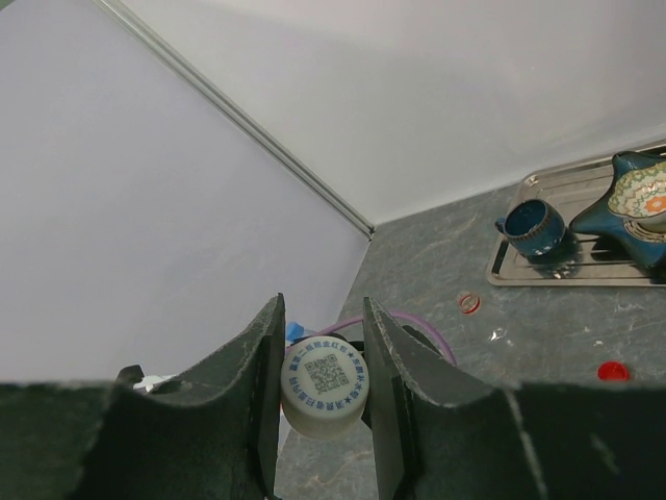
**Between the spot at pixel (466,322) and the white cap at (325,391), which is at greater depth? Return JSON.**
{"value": "spot at pixel (466,322)"}

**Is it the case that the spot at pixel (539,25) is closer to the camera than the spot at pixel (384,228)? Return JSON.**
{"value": true}

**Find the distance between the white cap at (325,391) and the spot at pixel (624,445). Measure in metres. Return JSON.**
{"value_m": 0.086}

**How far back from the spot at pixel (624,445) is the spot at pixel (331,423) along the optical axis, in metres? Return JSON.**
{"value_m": 0.075}

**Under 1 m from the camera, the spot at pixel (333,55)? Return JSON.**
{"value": true}

